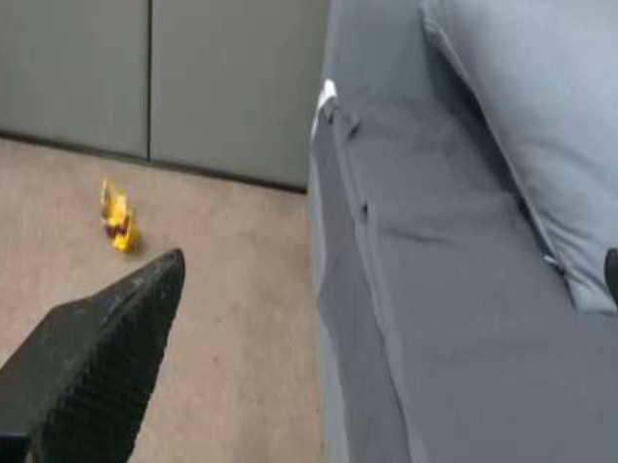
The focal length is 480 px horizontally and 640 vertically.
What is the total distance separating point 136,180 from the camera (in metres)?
1.223

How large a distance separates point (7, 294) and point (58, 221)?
0.216 metres

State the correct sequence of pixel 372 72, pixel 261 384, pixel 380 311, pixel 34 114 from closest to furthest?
pixel 380 311
pixel 261 384
pixel 372 72
pixel 34 114

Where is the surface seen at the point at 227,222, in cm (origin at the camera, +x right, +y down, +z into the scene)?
(-18.8, -1.5, 115.0)

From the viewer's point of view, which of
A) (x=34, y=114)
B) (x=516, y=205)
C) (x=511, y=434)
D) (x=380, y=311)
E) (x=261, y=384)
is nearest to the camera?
(x=511, y=434)

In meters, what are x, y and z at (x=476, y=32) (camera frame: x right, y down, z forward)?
(0.260, -0.231, 0.729)

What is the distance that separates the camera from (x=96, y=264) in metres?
0.944

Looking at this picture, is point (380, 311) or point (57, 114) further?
point (57, 114)

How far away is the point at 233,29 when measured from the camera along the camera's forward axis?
119.7 centimetres

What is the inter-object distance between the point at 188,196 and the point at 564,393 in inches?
40.60

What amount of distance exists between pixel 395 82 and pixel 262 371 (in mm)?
534

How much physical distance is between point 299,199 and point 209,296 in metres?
0.442

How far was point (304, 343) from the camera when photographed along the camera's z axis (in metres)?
0.869

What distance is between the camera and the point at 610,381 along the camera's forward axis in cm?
32.7

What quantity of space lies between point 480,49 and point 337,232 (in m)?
0.348

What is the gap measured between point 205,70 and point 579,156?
0.955 meters

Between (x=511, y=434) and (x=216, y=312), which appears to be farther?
(x=216, y=312)

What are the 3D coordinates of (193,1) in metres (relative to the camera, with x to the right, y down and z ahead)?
(-0.268, -0.405, 1.170)

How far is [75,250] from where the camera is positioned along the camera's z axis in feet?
3.161

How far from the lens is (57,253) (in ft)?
3.106

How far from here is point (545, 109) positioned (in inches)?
21.22

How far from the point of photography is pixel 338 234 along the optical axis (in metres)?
0.541

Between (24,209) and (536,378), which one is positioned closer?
(536,378)
